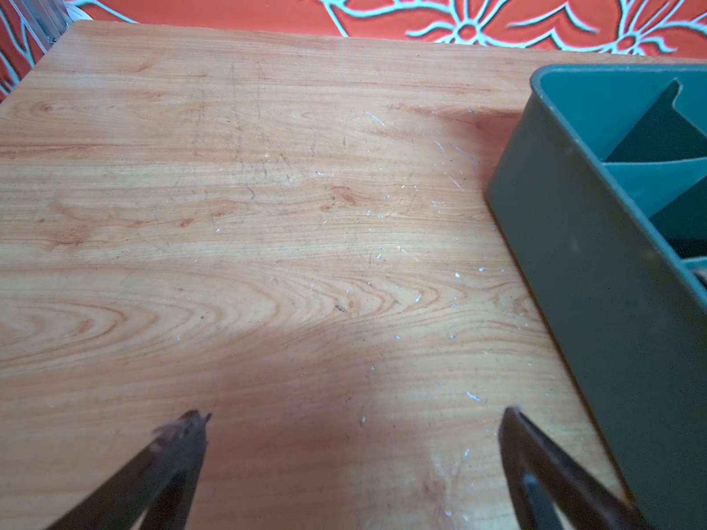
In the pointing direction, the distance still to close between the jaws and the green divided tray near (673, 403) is 0.022m.
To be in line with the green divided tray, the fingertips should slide 0.137m right.
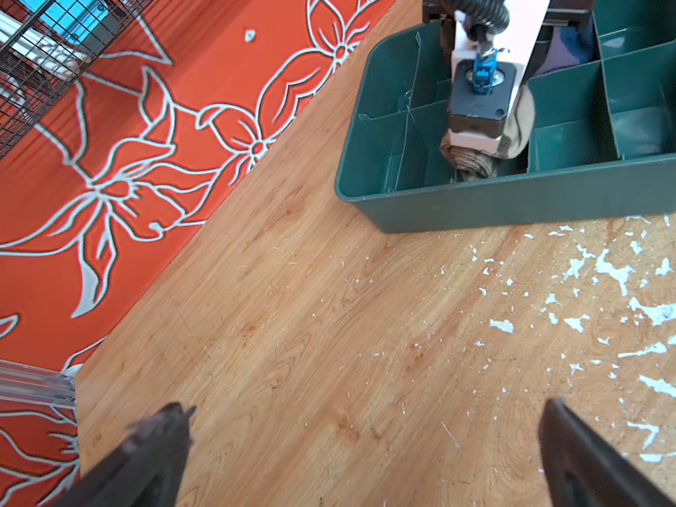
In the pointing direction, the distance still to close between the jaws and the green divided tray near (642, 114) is 0.266m.
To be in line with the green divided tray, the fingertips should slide 0.265m right.
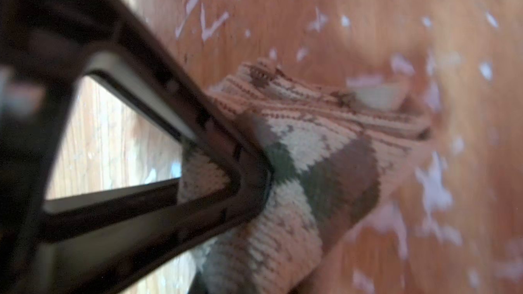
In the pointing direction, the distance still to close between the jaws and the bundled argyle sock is 0.010m.
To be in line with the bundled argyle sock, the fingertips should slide 0.034m right.
